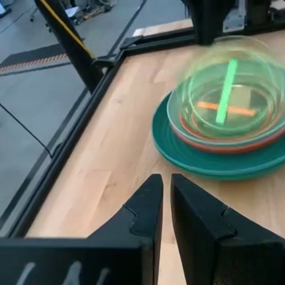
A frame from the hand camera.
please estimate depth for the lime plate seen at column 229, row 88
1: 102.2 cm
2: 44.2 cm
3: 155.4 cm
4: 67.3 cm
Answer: 2
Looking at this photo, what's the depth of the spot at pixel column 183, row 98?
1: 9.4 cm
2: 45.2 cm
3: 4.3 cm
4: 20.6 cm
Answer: 2
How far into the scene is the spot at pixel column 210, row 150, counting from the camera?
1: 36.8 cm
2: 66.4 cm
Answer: 1
